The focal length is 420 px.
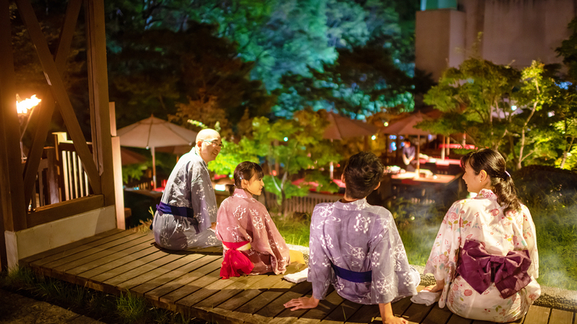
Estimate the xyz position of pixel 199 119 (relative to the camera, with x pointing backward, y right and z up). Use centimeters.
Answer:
(-1697, -365, 174)

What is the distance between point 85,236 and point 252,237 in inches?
99.9

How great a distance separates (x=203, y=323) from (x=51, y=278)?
6.46 feet

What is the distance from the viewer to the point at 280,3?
841 inches

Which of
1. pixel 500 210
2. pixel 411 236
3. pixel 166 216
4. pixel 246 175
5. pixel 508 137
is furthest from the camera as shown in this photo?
pixel 508 137

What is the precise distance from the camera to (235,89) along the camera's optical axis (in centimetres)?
1795

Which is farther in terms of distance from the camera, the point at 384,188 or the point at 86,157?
the point at 384,188

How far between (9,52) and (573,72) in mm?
8768

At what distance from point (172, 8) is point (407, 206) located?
14.0 meters

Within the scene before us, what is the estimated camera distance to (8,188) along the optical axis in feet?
14.6

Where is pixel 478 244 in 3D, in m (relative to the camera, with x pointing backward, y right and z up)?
(-2.95, 1.35, -0.58)

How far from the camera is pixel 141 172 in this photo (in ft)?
54.5

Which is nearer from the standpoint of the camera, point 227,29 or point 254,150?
point 254,150

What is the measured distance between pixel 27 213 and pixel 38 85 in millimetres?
8279

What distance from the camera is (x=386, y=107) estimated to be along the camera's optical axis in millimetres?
21750

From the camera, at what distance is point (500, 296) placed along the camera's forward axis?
295 centimetres

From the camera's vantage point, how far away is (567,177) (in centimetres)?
795

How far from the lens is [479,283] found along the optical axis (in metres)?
2.95

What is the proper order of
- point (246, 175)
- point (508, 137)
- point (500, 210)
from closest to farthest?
point (500, 210), point (246, 175), point (508, 137)

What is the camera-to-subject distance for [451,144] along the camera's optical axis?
711 inches

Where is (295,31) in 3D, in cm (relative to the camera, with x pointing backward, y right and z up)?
(-2184, 35, 687)

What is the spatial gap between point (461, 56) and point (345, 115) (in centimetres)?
629

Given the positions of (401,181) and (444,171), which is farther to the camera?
(444,171)
